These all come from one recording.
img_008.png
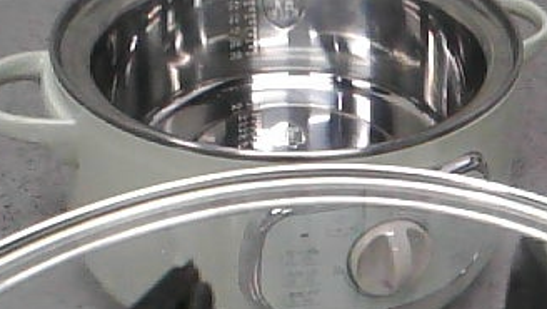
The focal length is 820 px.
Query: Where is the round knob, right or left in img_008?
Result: right
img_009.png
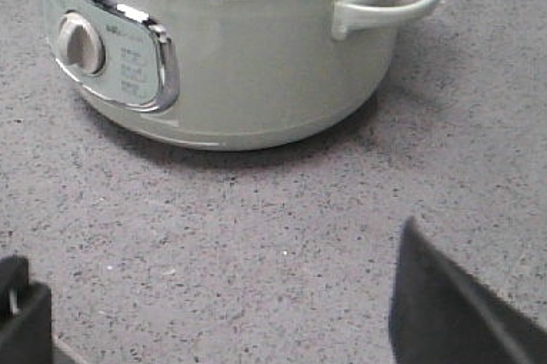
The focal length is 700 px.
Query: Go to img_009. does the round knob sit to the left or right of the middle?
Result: left
